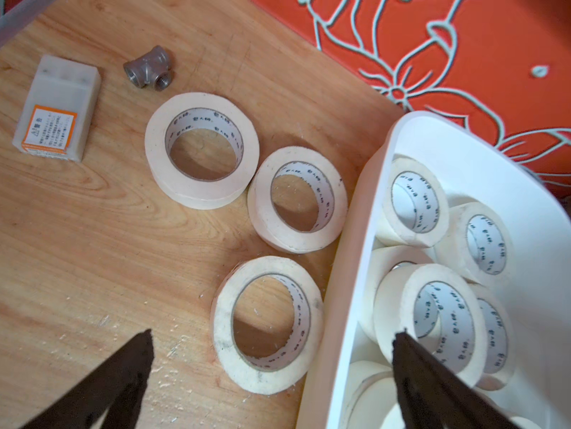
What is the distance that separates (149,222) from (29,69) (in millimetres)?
195

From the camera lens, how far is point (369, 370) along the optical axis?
0.263 metres

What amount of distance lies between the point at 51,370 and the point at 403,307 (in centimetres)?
31.4

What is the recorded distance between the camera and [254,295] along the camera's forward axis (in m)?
0.264

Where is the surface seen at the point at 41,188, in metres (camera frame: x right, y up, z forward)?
(-0.232, 0.023, 0.210)

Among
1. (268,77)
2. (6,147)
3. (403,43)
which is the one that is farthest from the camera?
(403,43)

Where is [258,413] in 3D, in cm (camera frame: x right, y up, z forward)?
(-2.7, -18.3, 24.0)

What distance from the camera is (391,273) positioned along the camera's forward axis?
0.280 metres

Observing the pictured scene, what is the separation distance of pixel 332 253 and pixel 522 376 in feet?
1.022

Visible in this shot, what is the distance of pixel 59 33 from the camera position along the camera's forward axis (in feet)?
0.809

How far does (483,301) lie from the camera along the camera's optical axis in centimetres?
33.8

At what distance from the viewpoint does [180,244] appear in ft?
0.809

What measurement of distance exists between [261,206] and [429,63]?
352mm

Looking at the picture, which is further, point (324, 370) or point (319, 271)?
point (319, 271)

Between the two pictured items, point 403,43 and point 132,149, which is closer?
point 132,149

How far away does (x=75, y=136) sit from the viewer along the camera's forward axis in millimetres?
215

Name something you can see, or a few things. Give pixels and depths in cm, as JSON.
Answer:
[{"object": "wooden table", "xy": [33, 241], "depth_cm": 20.0}]

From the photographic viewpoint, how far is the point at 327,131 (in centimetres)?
35.8
